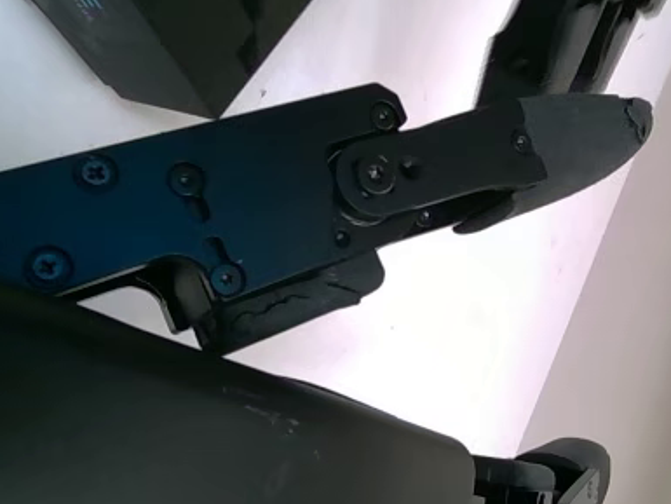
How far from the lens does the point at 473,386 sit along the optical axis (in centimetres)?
51.9

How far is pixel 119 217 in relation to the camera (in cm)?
7.8

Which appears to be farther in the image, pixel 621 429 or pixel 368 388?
pixel 621 429

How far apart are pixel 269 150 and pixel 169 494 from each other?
1.64 inches

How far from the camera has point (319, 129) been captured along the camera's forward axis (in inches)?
3.49

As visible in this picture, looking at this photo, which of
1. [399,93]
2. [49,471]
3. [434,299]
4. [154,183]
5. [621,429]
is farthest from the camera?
[621,429]

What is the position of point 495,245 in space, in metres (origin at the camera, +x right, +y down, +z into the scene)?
(0.116, -0.005, 0.486)

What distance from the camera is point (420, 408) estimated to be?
45.3cm

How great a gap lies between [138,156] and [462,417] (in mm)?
475

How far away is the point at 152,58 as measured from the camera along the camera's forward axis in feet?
0.616

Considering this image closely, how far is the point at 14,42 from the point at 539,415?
0.600 meters

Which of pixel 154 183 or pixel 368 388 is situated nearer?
pixel 154 183

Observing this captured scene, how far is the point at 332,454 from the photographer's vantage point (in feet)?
0.246

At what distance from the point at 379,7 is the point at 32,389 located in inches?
11.41

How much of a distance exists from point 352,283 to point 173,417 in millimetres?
36

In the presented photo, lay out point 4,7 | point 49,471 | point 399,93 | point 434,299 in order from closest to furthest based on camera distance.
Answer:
point 49,471 < point 4,7 < point 399,93 < point 434,299

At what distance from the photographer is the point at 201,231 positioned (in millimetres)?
81

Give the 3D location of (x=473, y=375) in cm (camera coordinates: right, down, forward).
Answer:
(10.5, 9.5, 51.3)

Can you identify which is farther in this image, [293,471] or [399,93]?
[399,93]

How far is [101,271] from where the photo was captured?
0.076m

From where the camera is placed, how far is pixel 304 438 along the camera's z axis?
0.072 meters

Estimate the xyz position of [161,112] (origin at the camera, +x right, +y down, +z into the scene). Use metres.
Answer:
(-0.056, -0.045, 0.233)
